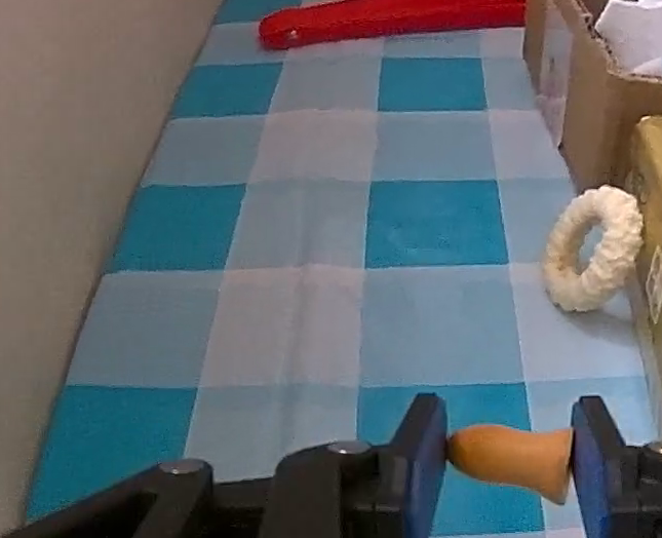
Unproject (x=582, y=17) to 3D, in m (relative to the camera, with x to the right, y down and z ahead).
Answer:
(0.098, -0.101, 0.281)

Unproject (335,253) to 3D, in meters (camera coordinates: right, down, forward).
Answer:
(0.002, -0.006, 0.303)

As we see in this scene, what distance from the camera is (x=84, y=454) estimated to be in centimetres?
24.5

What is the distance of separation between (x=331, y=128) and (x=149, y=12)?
0.361 feet

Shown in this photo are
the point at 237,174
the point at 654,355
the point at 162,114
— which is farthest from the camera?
the point at 162,114

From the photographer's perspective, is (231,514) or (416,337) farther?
(416,337)

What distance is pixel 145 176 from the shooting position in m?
0.354

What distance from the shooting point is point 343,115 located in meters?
0.375

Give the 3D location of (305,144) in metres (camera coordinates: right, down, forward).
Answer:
(-0.013, -0.058, 0.360)

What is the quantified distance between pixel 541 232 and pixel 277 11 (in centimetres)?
23.5

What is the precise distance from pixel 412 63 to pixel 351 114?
2.37 inches

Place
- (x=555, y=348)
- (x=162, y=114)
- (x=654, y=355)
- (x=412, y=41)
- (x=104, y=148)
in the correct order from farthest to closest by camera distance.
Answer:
1. (x=412, y=41)
2. (x=162, y=114)
3. (x=104, y=148)
4. (x=555, y=348)
5. (x=654, y=355)

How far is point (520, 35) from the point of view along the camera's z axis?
1.404ft

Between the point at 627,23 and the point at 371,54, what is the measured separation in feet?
0.626

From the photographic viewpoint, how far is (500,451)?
145 millimetres

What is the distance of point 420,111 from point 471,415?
183 millimetres

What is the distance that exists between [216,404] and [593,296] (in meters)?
0.133

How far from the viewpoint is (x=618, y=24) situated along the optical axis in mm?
254

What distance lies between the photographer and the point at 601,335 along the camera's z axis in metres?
0.257

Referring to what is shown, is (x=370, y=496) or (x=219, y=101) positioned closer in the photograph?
(x=370, y=496)

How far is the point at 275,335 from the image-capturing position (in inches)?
10.82

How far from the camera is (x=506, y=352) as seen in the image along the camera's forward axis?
10.07 inches

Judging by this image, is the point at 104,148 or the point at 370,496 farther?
the point at 104,148
